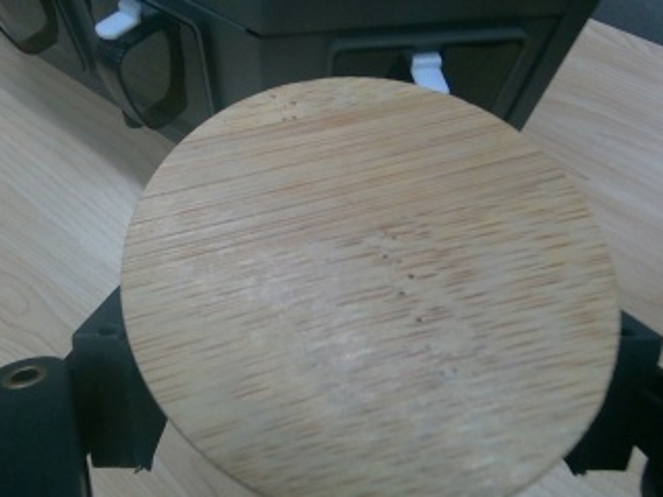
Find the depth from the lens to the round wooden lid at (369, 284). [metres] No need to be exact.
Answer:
0.06 m
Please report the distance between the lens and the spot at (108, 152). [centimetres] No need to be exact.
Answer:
28 cm
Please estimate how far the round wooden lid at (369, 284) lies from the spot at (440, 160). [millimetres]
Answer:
21 mm
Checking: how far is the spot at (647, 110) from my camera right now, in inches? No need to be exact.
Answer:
14 in
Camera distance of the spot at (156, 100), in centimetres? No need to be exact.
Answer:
24 cm
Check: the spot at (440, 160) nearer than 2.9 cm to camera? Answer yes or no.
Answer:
no
